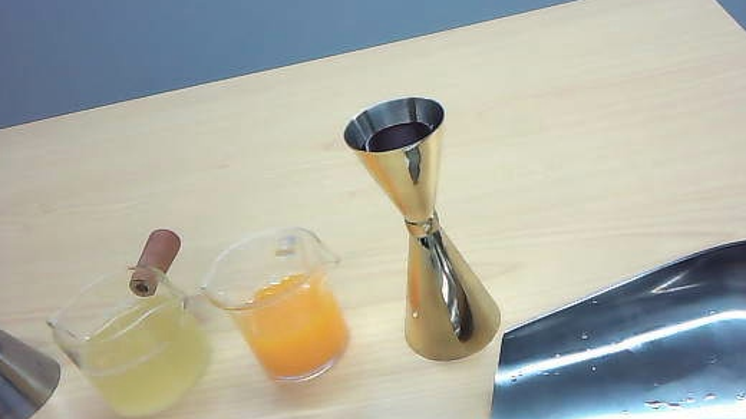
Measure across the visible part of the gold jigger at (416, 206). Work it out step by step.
True size ~ 13.1 cm
Endpoints: (387, 102), (459, 357)
Size in pixels = sqrt((459 - 387)**2 + (357 - 102)**2) = 265 px
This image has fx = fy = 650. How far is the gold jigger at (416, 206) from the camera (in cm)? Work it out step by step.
Distance = focal length * true size / size in pixels = 650 * 13.1 / 265 = 32.1 cm
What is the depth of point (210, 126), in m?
0.619
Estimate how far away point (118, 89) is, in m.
1.934
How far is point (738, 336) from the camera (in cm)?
27.7
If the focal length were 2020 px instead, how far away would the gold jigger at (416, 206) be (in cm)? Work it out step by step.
Distance = focal length * true size / size in pixels = 2020 * 13.1 / 265 = 99.9 cm
